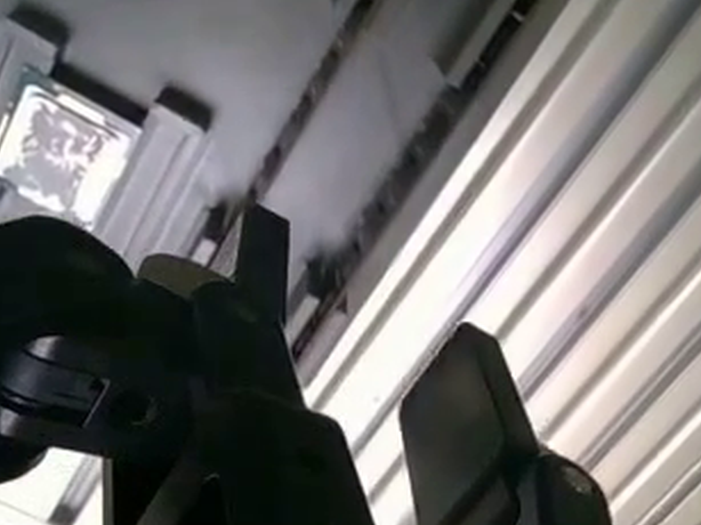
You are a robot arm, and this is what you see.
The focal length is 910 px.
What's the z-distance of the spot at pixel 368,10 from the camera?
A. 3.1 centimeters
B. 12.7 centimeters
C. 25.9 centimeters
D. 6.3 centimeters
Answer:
C.
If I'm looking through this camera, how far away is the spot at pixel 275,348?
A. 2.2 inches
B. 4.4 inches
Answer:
B.
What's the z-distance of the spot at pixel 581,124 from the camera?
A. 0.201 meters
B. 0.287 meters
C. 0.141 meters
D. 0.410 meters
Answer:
B.
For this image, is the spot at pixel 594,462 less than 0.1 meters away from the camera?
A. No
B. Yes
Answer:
A.
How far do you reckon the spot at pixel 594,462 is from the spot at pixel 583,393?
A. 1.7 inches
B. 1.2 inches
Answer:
B.
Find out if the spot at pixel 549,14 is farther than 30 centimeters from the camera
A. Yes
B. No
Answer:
B.
